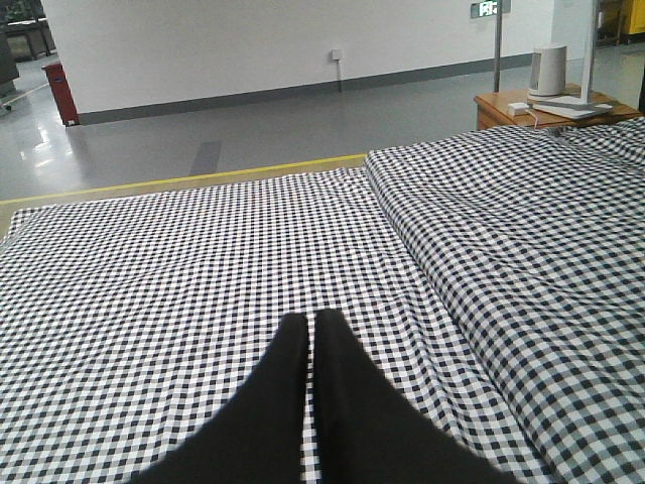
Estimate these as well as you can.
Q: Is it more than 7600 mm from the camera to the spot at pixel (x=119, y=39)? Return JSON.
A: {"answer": false}
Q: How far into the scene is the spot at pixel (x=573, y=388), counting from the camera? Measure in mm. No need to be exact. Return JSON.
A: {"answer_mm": 562}
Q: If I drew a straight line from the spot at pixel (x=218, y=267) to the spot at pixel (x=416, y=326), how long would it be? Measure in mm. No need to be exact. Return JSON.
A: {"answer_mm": 453}
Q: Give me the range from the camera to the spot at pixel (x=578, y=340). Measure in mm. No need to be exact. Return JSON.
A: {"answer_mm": 623}
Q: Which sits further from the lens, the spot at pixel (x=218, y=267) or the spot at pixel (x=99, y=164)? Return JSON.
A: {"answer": "spot at pixel (x=99, y=164)"}
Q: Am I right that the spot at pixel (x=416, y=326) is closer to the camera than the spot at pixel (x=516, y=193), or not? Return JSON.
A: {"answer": true}
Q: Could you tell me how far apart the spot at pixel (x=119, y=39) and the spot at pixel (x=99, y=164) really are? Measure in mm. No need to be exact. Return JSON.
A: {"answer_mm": 1505}
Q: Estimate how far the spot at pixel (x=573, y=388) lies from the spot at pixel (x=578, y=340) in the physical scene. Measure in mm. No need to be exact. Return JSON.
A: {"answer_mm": 82}
